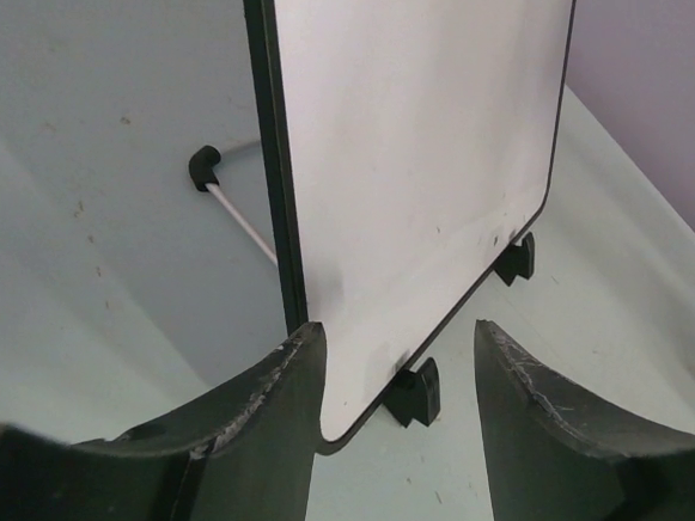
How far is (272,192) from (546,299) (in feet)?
0.943

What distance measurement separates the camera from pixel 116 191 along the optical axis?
23.8 centimetres

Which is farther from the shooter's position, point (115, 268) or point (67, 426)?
point (115, 268)

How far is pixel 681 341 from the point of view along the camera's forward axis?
0.453 metres

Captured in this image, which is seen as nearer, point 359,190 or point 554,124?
point 359,190

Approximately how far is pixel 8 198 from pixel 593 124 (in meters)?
0.641

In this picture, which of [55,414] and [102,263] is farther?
[102,263]

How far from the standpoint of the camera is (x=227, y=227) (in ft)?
0.848

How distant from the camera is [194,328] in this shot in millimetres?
222

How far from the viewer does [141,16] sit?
0.307 meters

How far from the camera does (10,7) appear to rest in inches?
10.38

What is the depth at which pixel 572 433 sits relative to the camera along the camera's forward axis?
65 mm

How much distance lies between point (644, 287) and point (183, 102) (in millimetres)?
430

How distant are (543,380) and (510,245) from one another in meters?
0.262

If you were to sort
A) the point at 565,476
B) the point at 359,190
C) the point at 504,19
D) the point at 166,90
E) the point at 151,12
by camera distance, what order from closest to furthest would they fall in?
1. the point at 565,476
2. the point at 359,190
3. the point at 504,19
4. the point at 166,90
5. the point at 151,12

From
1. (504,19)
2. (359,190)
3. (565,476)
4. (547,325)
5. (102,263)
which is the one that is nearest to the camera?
(565,476)

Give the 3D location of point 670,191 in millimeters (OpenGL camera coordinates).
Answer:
(450, 96, -670)

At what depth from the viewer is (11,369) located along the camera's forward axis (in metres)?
0.182

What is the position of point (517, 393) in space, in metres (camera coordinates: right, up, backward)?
(0.030, -0.024, -0.087)

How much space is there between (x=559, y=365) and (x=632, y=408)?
0.076 meters

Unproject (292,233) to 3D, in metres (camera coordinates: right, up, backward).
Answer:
(-0.015, 0.008, -0.149)

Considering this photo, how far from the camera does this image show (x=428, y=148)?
0.210m

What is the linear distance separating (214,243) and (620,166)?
552 mm
